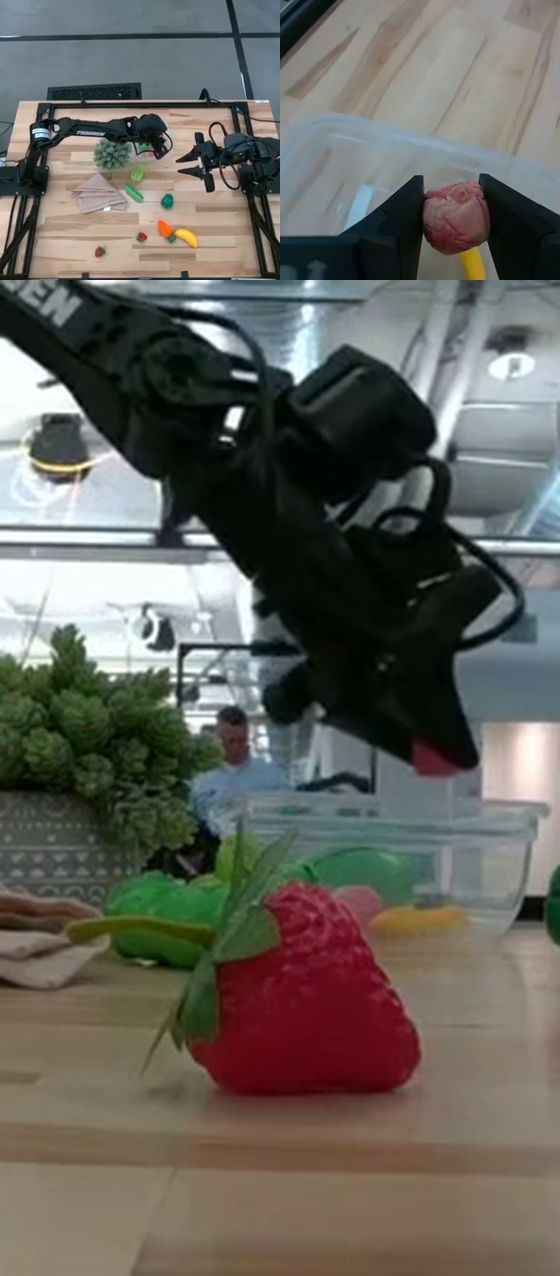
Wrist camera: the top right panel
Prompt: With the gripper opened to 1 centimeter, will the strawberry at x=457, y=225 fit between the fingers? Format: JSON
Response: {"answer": false}

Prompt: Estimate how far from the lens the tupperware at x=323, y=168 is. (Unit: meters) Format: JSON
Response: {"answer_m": 0.208}

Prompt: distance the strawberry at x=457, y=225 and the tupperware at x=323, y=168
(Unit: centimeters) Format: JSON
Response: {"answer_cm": 15.7}

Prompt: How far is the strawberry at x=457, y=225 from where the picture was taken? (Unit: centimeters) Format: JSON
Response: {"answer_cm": 8.4}

